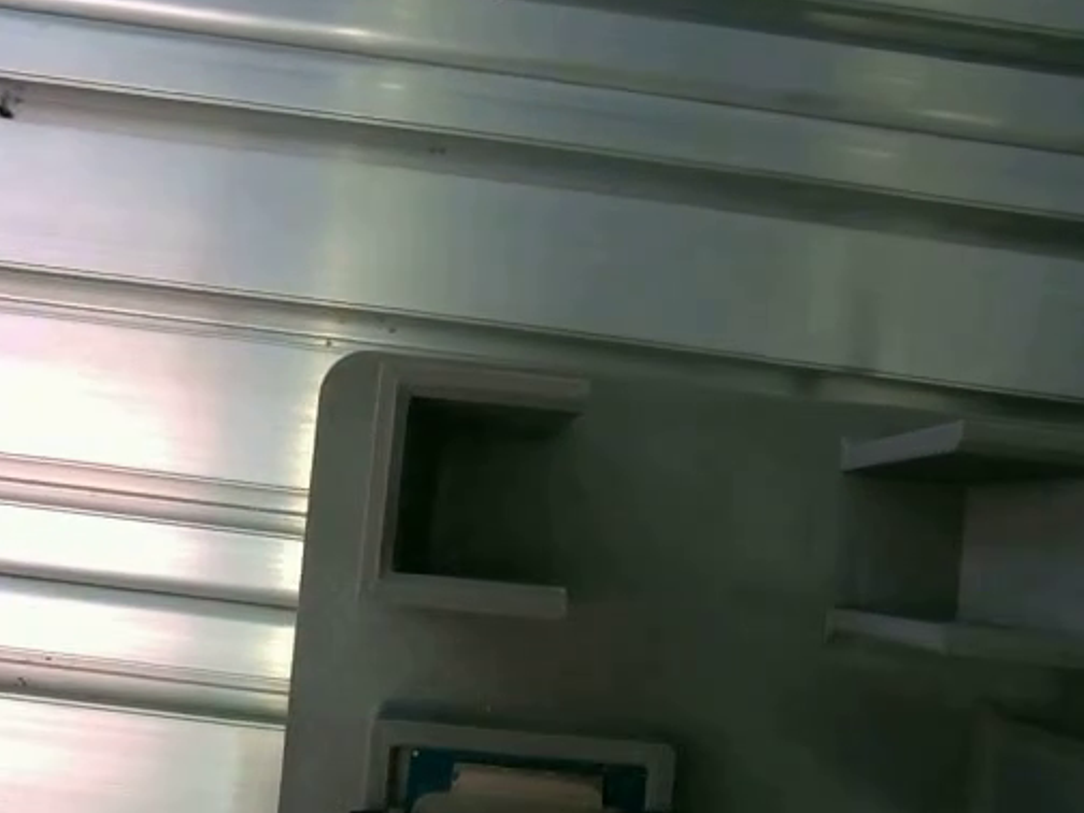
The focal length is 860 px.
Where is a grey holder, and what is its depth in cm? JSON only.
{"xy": [988, 532], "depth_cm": 16.3}
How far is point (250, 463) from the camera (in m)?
0.18
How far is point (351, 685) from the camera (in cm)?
16.9
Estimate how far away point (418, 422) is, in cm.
16.2
